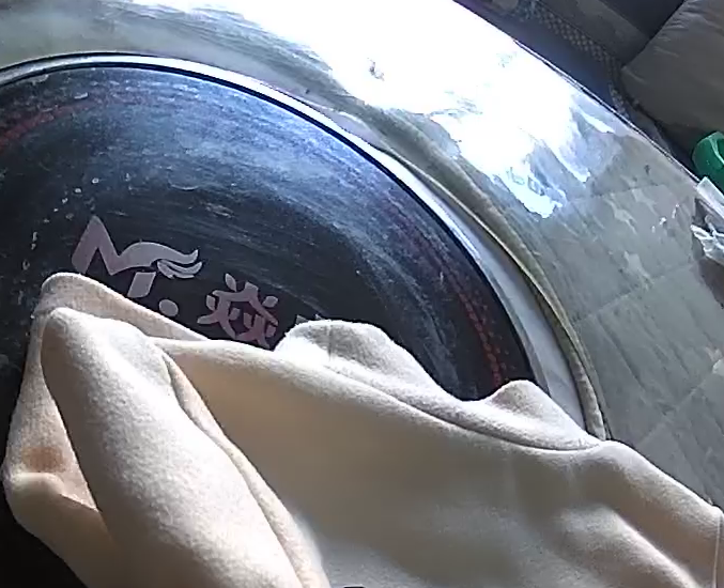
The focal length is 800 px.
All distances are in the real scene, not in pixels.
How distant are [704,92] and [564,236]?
1.629 meters

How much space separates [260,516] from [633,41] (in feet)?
6.366

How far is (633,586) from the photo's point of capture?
0.702ft

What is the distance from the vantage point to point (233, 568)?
0.357ft

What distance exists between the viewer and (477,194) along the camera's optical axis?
13.75 inches

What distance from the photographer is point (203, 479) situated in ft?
0.403

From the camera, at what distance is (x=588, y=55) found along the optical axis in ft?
5.878

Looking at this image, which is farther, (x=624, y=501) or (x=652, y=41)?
(x=652, y=41)

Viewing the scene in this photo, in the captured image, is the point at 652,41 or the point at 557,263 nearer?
the point at 557,263

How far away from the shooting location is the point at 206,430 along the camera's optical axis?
0.143 metres

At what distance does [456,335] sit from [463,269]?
38 millimetres

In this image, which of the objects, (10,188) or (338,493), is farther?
(10,188)

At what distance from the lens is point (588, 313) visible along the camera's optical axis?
1.126 feet

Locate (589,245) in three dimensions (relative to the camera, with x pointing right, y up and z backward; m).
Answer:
(0.113, 0.026, -0.385)

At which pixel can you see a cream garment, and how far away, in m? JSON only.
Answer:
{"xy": [351, 474], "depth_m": 0.185}

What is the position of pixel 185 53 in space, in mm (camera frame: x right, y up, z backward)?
(-66, 96, -297)

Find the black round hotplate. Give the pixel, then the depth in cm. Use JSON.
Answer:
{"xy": [51, 237], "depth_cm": 20.9}

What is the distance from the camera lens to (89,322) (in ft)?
0.456

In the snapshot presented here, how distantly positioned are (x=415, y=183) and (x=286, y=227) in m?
0.082
